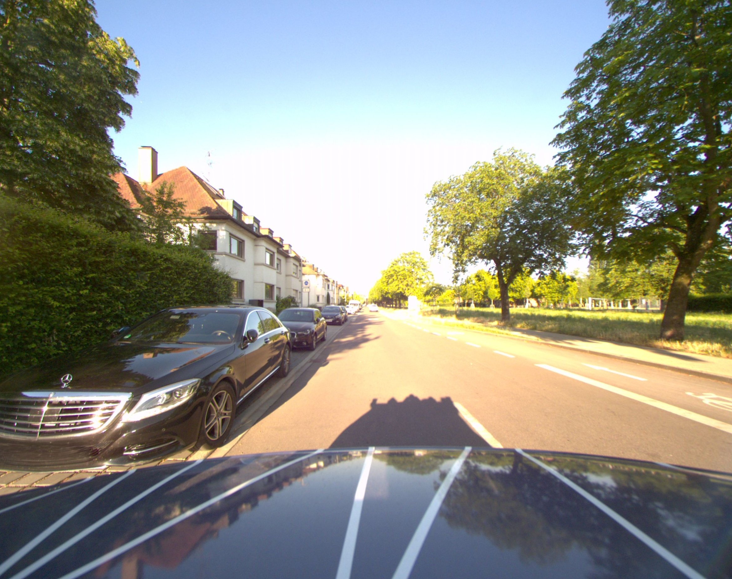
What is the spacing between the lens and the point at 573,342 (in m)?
10.1

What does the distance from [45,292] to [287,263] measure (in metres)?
27.9

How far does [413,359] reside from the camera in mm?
8402

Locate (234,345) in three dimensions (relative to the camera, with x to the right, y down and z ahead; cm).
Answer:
(-182, 78, 398)

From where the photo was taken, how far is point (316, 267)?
59.2m

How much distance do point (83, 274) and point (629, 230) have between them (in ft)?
48.3

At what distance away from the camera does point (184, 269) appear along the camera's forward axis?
30.9 feet

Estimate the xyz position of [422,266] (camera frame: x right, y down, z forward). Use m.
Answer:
(11.07, -4.36, 55.56)

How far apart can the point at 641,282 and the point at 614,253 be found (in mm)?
31416

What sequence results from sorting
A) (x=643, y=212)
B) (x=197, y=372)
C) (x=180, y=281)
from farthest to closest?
1. (x=643, y=212)
2. (x=180, y=281)
3. (x=197, y=372)

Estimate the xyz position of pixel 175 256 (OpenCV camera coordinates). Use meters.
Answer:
(-6.09, -1.05, 9.38)

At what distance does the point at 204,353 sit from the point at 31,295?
157 inches

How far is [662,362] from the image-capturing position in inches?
262

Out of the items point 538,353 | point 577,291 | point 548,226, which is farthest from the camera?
point 577,291

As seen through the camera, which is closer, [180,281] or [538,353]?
[538,353]

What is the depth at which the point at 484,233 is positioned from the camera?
15.7 metres

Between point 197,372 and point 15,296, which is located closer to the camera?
point 197,372

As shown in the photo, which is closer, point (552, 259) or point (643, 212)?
point (643, 212)

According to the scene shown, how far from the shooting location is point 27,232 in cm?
497

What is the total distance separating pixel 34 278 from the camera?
16.8 ft

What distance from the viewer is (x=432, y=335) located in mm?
14447

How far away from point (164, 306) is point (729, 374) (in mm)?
13496

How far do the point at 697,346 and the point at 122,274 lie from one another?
1555 centimetres
